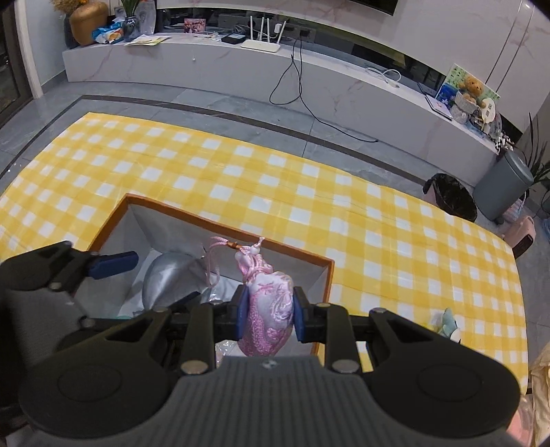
The white router at (260, 44) is how far from the camera (metres)? Number only. 1.069
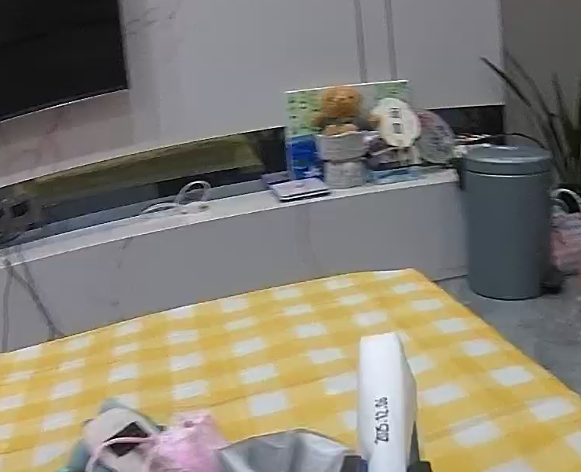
The white packet at (388, 434) is how far from the camera (metres)? Number only. 0.119
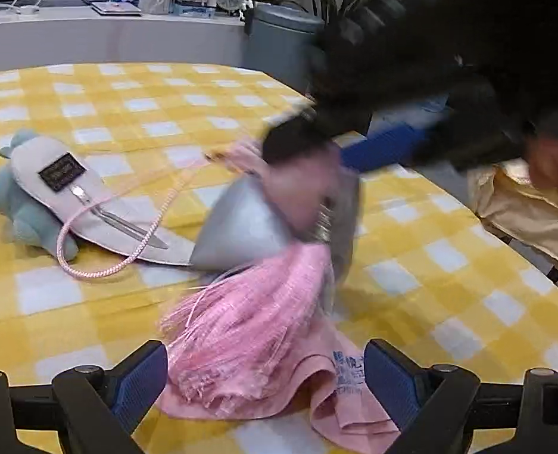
The crumpled pink cloth at (323, 393) is how far from the camera (metres)? Number only. 0.159
